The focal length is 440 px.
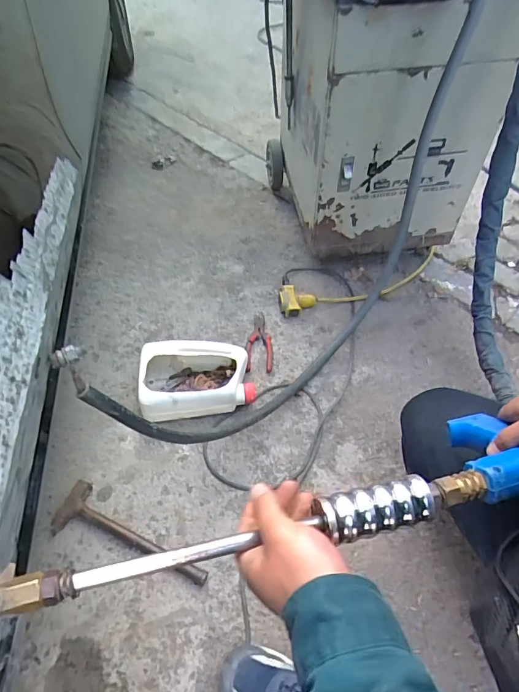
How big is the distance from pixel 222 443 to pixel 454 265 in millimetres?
816

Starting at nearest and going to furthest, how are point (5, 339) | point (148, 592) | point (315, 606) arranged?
1. point (315, 606)
2. point (5, 339)
3. point (148, 592)

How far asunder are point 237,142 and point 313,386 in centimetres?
107.1

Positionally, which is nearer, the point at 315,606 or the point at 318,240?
the point at 315,606

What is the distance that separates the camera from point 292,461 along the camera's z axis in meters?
0.867

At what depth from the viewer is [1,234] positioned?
1.247 meters

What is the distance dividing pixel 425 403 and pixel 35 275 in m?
0.598

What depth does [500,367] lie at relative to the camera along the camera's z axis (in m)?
0.911

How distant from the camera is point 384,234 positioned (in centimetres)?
108.6

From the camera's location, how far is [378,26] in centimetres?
70.3

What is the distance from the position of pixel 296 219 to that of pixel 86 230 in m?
0.618

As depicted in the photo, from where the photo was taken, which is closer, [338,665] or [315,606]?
[338,665]

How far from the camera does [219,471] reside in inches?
33.39

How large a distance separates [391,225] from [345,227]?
11.6 cm

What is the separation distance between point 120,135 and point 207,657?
1.622 m

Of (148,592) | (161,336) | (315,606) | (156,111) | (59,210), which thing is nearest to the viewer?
(315,606)

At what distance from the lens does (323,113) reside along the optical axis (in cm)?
83.8

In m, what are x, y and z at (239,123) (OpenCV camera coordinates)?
(-0.077, -0.859, 1.689)

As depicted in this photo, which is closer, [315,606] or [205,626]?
[315,606]

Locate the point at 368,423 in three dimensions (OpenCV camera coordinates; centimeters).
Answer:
(22.9, 16.3, 92.3)

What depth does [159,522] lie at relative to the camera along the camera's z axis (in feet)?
2.581

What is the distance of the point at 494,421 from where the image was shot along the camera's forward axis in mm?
537

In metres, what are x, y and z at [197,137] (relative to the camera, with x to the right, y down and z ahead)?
(-0.235, -0.795, 1.674)
